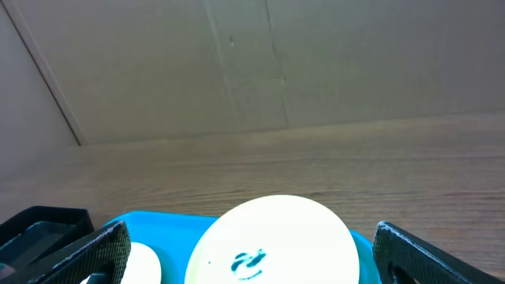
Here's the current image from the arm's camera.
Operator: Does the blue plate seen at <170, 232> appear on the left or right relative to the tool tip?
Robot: Left
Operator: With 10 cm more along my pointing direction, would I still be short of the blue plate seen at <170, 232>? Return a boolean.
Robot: True
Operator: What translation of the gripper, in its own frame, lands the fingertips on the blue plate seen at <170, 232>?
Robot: 12.5 cm left, 22.2 cm down, 22.8 cm forward
